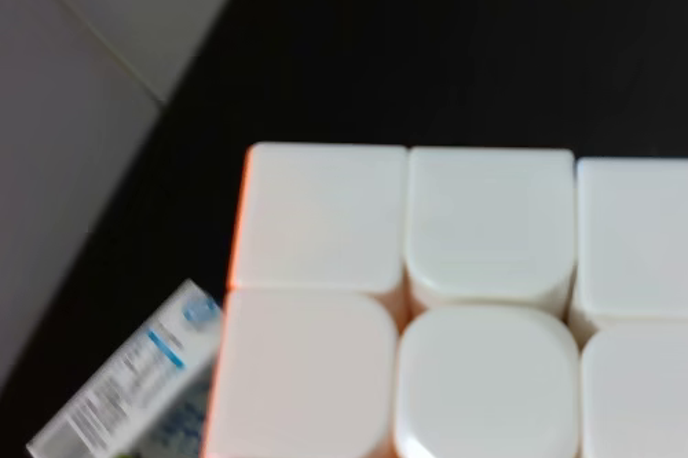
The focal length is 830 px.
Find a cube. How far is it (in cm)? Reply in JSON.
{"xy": [489, 396], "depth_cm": 8.1}
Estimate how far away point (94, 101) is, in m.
0.53
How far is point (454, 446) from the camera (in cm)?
8.0
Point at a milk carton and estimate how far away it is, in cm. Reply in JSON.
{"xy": [131, 429], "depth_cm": 36.2}
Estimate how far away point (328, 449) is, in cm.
8.0
